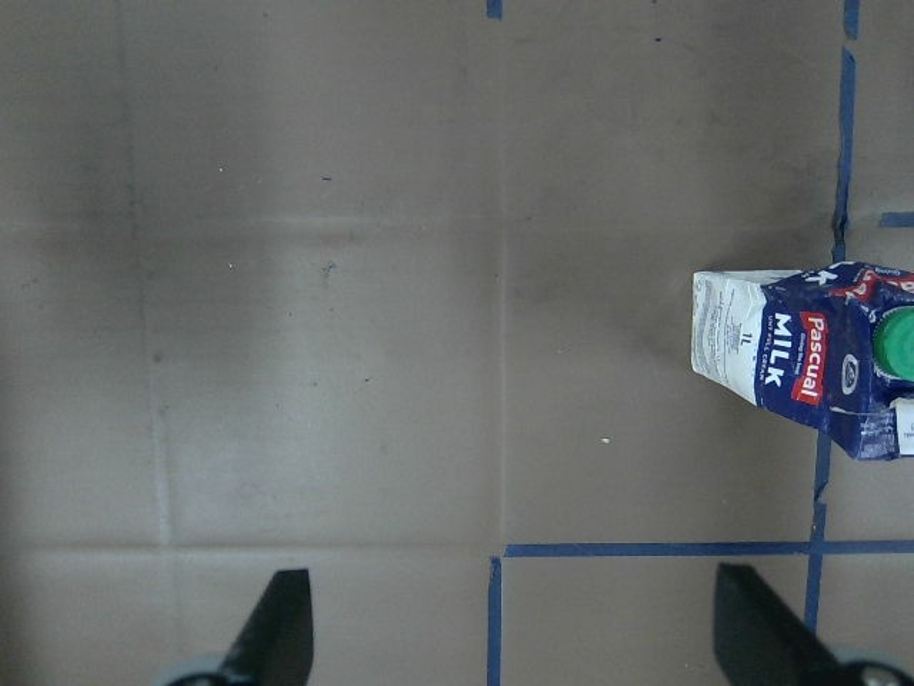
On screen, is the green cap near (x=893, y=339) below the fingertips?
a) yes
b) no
b) no
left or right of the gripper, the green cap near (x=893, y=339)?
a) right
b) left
a) right
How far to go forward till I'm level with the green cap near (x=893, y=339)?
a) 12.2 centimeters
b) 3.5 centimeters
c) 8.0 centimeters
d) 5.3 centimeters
a) 12.2 centimeters
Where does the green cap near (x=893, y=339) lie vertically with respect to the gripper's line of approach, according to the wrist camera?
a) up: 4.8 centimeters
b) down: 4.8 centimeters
a) up: 4.8 centimeters
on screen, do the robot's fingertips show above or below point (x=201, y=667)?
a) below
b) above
b) above
